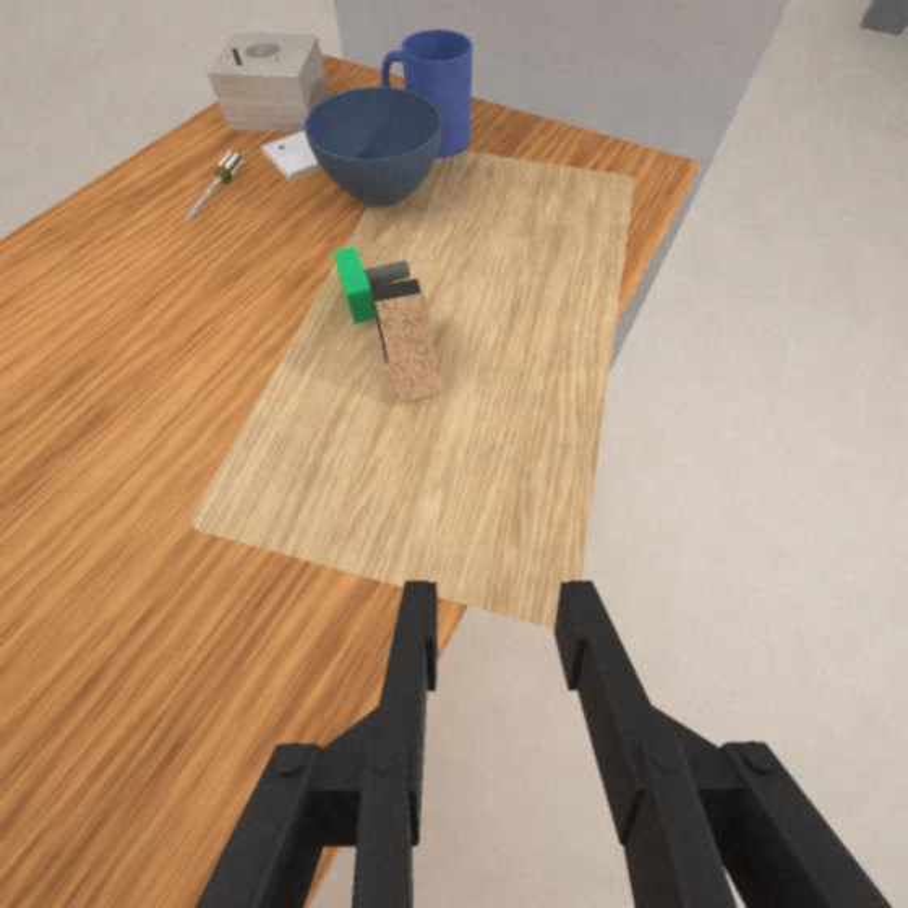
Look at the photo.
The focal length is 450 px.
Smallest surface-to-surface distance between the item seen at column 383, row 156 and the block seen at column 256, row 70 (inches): 3
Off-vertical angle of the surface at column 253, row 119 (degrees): 0
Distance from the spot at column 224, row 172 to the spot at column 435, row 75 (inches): 11
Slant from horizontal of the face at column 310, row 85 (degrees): 90
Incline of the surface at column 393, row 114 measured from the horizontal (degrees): 71
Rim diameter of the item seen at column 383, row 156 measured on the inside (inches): 6
